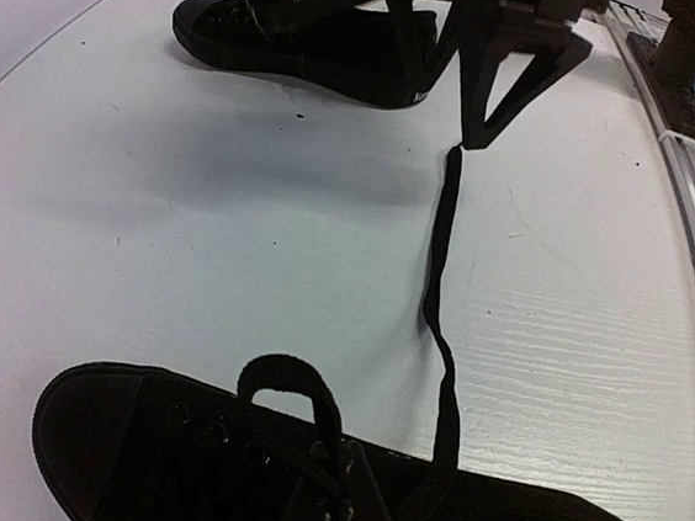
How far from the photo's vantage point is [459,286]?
0.22 meters

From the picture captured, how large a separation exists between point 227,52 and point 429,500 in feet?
1.10

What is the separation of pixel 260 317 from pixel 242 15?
9.75 inches

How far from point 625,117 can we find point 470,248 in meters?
0.24

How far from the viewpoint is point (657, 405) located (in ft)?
0.58

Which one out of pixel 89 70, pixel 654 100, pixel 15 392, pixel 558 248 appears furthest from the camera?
pixel 89 70

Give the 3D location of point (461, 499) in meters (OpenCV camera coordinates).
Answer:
(0.035, 0.073, 0.112)

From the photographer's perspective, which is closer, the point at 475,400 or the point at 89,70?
the point at 475,400

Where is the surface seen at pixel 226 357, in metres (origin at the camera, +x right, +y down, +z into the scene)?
(-0.059, 0.047, 0.194)

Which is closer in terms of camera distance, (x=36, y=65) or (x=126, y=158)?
(x=126, y=158)

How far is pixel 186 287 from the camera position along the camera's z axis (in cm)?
21.4

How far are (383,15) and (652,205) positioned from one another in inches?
9.52

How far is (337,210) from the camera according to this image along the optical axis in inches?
9.61

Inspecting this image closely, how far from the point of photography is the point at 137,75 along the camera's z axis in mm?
329

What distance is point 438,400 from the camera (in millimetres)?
185

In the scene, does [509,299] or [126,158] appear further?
[126,158]

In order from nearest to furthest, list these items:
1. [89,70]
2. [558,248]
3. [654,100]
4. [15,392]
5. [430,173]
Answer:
[15,392]
[558,248]
[430,173]
[654,100]
[89,70]

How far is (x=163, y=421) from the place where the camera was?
0.13 m

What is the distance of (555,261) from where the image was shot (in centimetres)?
22.7

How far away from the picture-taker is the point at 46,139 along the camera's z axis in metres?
0.28

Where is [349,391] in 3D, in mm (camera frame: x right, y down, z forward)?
(1, 60, 187)

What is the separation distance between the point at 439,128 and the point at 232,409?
0.767 ft

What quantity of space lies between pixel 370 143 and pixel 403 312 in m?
0.12
